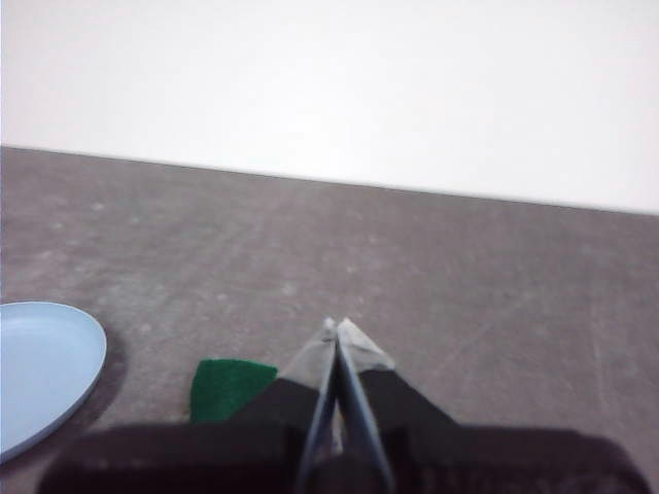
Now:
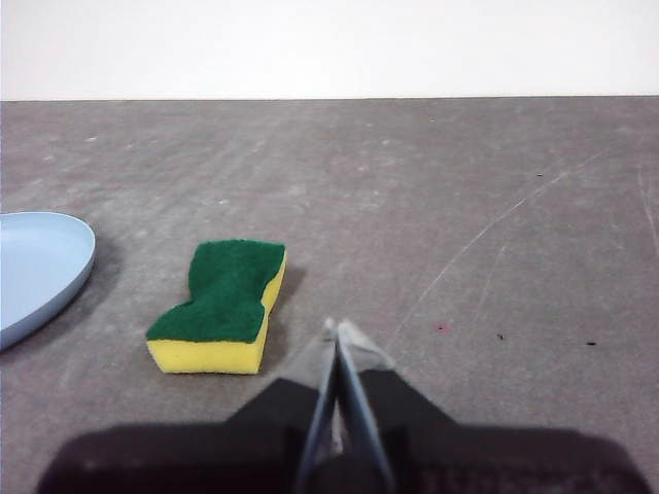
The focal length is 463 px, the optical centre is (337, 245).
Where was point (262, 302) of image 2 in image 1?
hidden
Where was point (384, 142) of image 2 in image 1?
[372, 240]
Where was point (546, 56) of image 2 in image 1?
[522, 166]
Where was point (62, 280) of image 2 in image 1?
[73, 379]
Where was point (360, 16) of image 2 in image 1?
[359, 115]
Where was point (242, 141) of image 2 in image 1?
[241, 224]
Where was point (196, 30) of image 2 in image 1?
[206, 107]
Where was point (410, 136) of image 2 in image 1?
[395, 235]
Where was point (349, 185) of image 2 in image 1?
[337, 288]
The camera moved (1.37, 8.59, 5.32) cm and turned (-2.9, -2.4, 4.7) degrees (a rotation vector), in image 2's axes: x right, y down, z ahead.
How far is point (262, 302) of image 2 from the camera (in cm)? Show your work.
In image 1: hidden, so can't triangulate
Depth ≈ 29.9 cm
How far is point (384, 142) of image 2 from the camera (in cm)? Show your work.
In image 1: (372, 240)
Lens distortion: small
With the camera's turn undone = (372, 240) rotated by (2.9, 2.4, -4.7) degrees = (390, 213)
Shift in y = 213 − 142 = 71 px
Pixels from centre = 213 − 245 = -32 px
Depth = (focal length × move down − pixels from centre × move ahead) / shift = (463 × 8.59 − (-32) × 5.32) / 71 = (3977.17 − (-170.24)) / 71 = 4147.41 / 71 = 58.4 cm
